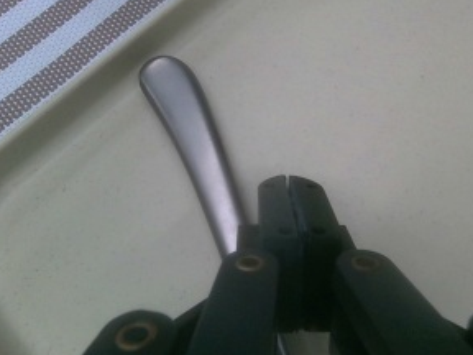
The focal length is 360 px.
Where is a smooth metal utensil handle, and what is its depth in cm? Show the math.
Pixel: (188, 138)
Opposite edges: (183, 160), (221, 142)
Apparent span = sqrt((221 - 183)**2 + (160 - 142)**2) = 42 px
Actual span ~ 1.4 cm
Distance = focal length * actual span / apparent span = 360 * 1.4 / 42 = 12.0 cm
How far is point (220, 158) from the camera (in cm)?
11.9
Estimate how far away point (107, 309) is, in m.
0.110
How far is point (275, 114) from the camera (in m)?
0.125
